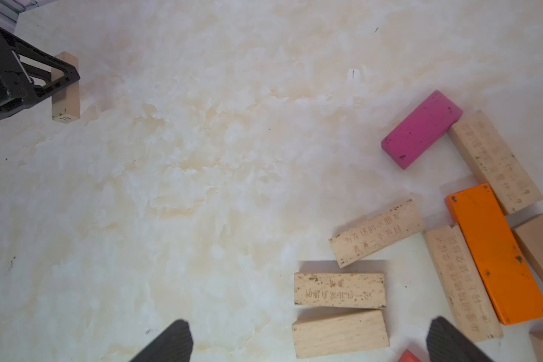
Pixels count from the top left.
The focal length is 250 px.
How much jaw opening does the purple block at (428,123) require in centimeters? 3.0
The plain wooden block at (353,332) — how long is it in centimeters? 7.5
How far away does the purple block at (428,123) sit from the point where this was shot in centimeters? 20.7
